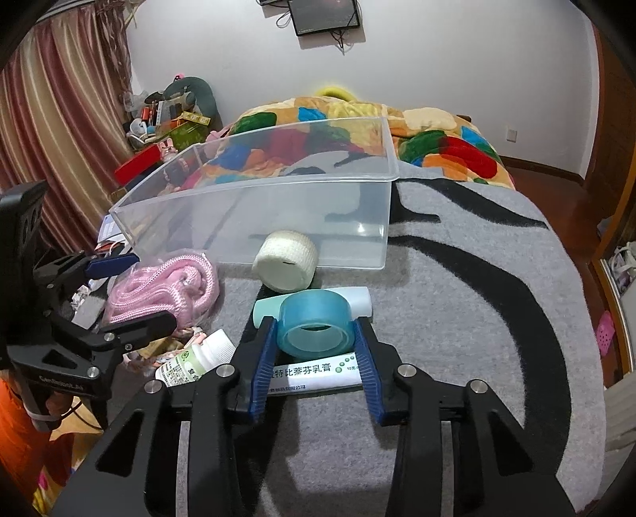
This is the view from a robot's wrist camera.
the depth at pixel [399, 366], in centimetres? Approximately 7.5 cm.
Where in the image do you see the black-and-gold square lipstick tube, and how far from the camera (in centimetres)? I can't find the black-and-gold square lipstick tube in this picture.
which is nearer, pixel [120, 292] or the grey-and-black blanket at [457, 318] I'd say the grey-and-black blanket at [457, 318].
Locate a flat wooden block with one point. I don't see any flat wooden block in this image.
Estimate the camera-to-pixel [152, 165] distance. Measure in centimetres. About 101.2 cm.
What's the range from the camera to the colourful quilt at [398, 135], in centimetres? About 64.4 cm.
